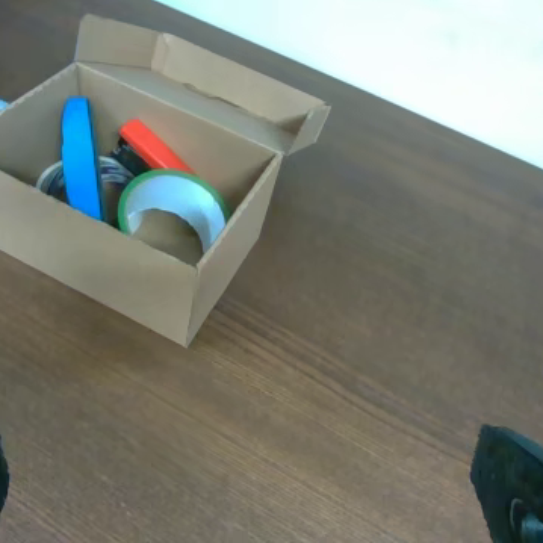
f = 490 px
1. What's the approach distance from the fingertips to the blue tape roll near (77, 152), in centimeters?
29.7 cm
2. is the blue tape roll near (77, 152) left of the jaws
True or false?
true
